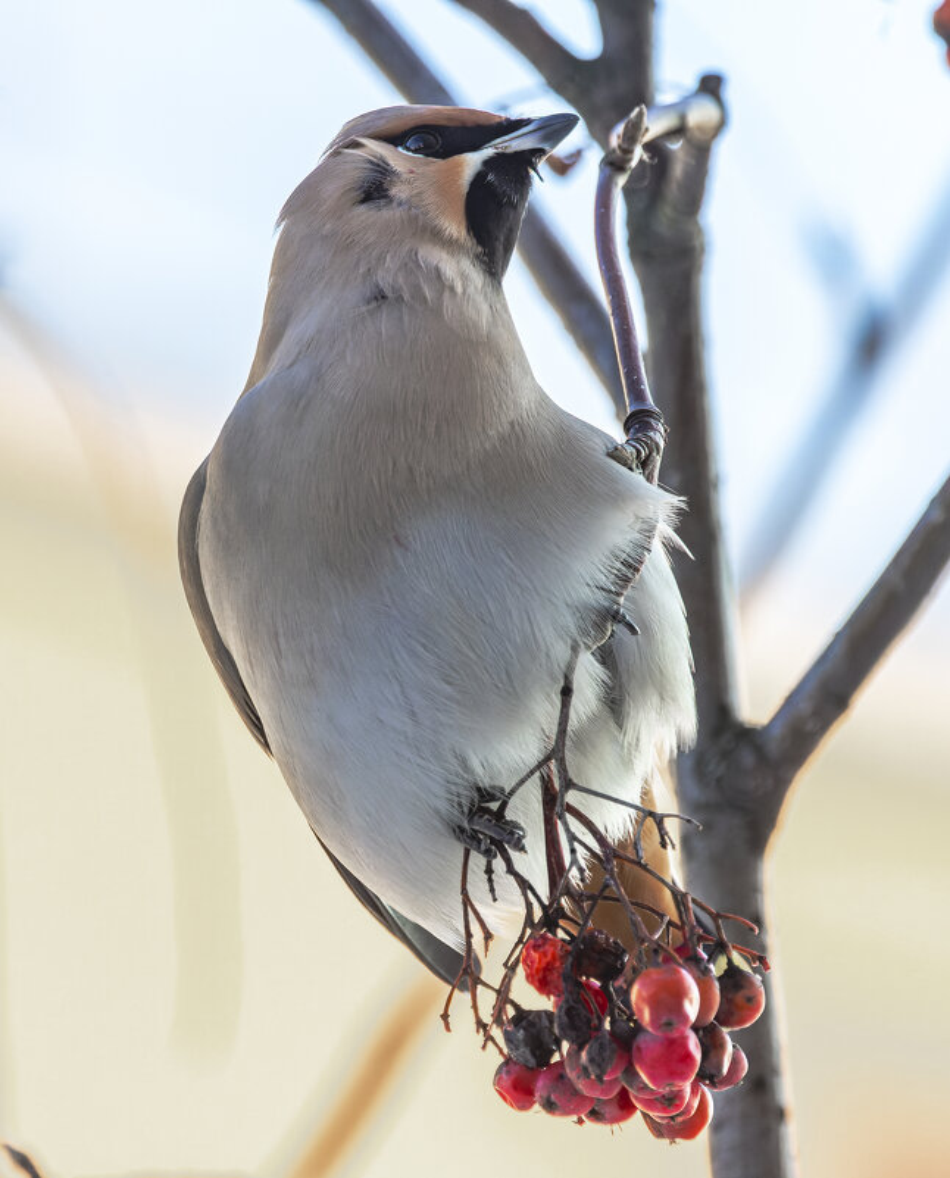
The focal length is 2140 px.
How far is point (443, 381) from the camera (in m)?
0.340
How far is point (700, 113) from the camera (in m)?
0.392
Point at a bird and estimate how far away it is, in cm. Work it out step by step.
Location: (427, 536)
Opposite edges: (380, 112), (456, 977)
Size in the image = √((456 - 380)² + (977 - 112)²) = 868 px
Actual size ≈ 14.0 cm
Depth = focal length · actual size / size in the image = 2140 · 14.0 / 868 = 34.5 cm
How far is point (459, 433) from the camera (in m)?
0.335
